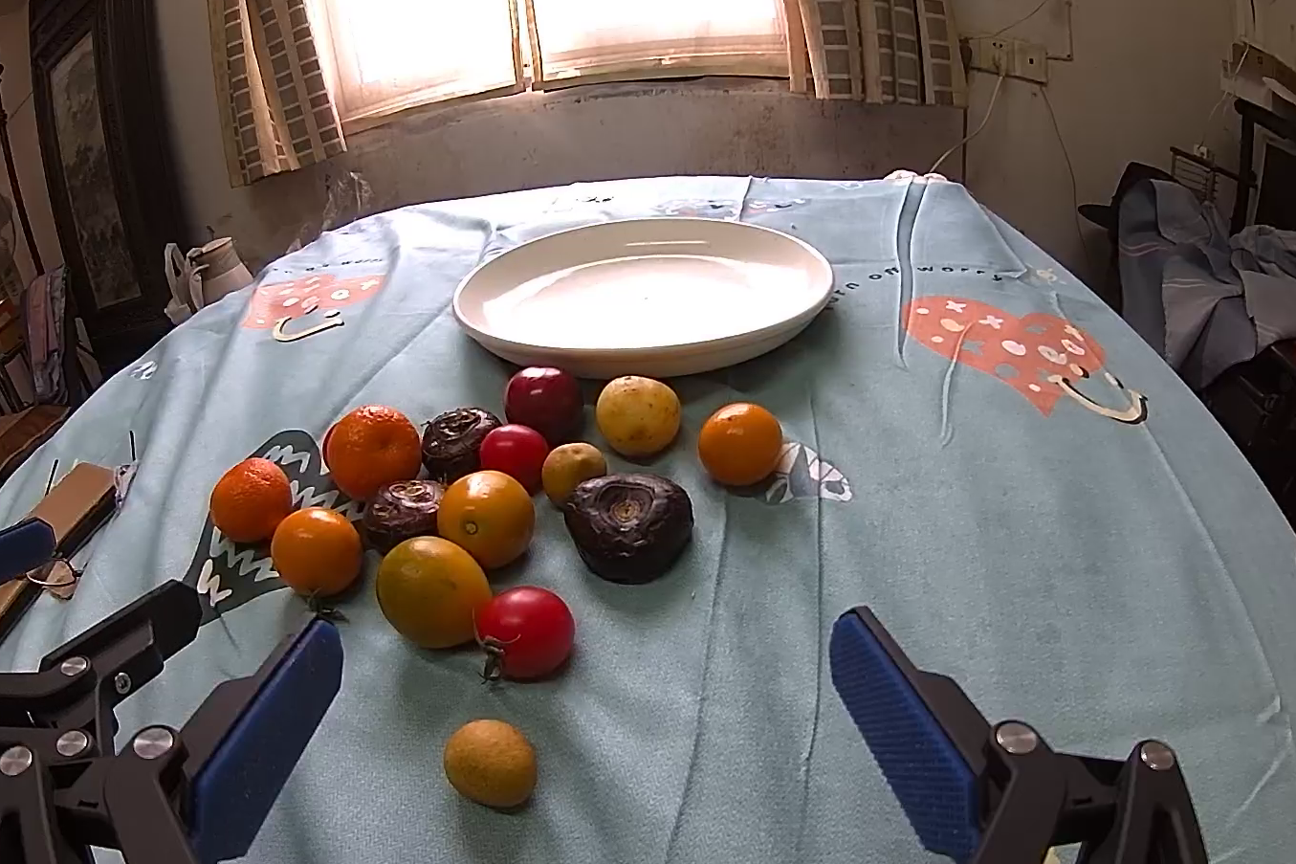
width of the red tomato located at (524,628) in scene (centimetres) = 3.1
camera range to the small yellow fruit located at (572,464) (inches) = 9.8
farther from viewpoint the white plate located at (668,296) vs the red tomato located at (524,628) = white plate
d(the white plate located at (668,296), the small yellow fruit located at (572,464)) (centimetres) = 21.1
